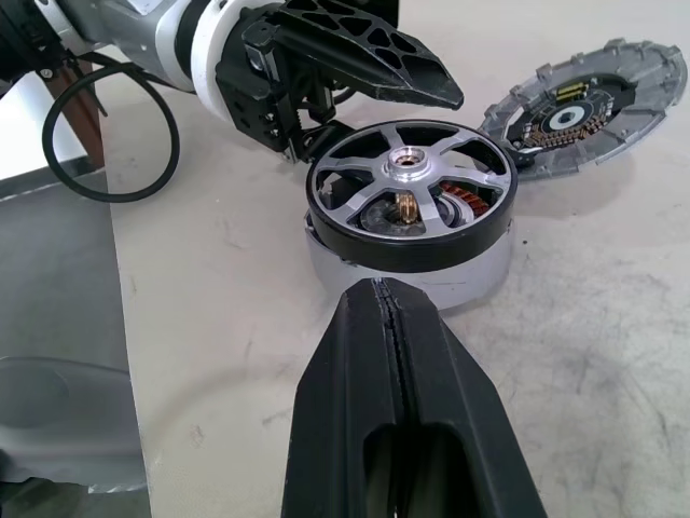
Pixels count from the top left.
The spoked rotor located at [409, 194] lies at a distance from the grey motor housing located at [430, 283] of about 3.6 centimeters.
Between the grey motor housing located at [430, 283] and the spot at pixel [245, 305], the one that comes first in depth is the grey motor housing located at [430, 283].
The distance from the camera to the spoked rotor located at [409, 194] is 16.7 centimeters.
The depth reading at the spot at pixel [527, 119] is 21.4 centimeters.
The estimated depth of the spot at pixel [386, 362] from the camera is 6.5 centimeters.
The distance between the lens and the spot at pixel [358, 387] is 6.0 centimeters.
